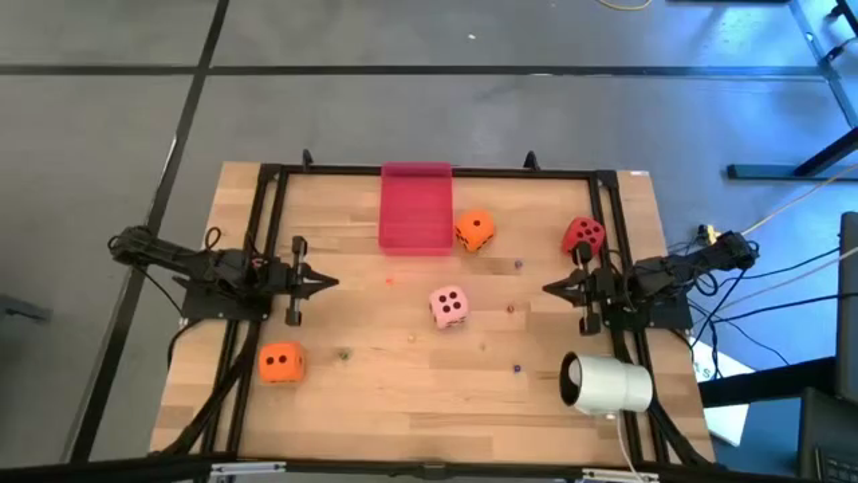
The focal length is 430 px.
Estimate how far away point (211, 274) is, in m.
0.856
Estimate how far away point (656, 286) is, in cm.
76.1
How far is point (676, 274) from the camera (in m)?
0.844
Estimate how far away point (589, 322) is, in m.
0.819
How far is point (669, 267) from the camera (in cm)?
77.4
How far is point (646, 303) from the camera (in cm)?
90.1
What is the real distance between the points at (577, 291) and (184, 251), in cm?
80.1
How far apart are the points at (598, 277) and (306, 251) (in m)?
0.598
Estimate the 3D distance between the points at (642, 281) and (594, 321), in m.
0.116
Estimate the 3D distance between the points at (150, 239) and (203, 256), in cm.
11.6
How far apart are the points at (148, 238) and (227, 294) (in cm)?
19.3
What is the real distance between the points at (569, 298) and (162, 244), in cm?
84.2
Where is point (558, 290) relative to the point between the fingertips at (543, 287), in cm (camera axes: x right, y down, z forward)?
2.6, 0.4, -1.3
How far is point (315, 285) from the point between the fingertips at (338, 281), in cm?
4.7
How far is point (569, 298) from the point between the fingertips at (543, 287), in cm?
5.8
